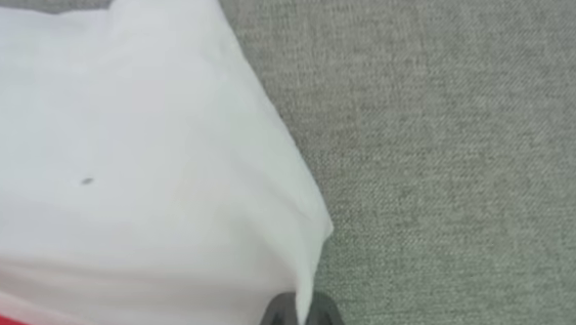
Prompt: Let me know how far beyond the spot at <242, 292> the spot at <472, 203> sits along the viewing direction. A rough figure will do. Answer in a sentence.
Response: Seen from the camera, the spot at <472, 203> lies further off than the spot at <242, 292> by about 21mm.

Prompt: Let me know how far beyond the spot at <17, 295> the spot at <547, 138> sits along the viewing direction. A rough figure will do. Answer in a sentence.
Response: Seen from the camera, the spot at <547, 138> lies further off than the spot at <17, 295> by about 29mm.

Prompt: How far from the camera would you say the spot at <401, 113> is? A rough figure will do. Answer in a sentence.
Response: Relative to the camera, the spot at <401, 113> sits at a depth of 132mm.

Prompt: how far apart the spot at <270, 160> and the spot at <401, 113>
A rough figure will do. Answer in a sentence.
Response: Taking depth into account, the spot at <270, 160> and the spot at <401, 113> are 41mm apart.

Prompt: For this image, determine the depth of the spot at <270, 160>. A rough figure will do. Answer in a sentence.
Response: From where the picture was taken, the spot at <270, 160> is about 113mm away.

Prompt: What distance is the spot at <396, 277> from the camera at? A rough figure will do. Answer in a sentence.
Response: The z-distance from the camera to the spot at <396, 277> is 115mm.

